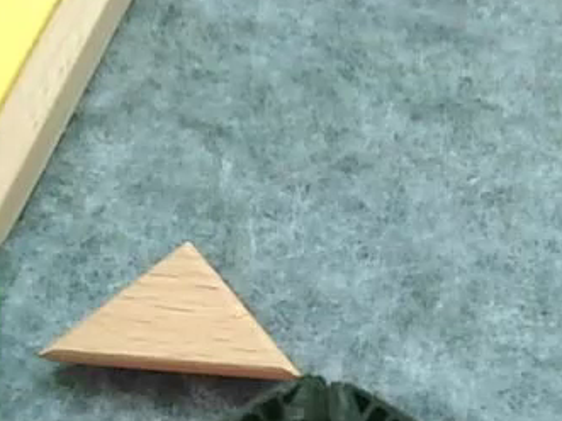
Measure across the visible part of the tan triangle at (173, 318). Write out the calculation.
Real span ≈ 2.3 cm
Endpoints: (169, 371), (179, 247)
Span in pixels = √((179 - 169)² + (371 - 247)²) = 124 px
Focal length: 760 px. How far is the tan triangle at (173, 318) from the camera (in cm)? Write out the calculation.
Depth = focal length · real span / span in pixels = 760 · 2.3 / 124 = 14.1 cm
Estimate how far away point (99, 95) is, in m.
0.164
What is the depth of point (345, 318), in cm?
15.2
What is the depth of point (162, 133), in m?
0.162
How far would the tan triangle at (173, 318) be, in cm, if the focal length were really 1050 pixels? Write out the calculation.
Depth = focal length · real span / span in pixels = 1050 · 2.3 / 124 = 19.5 cm
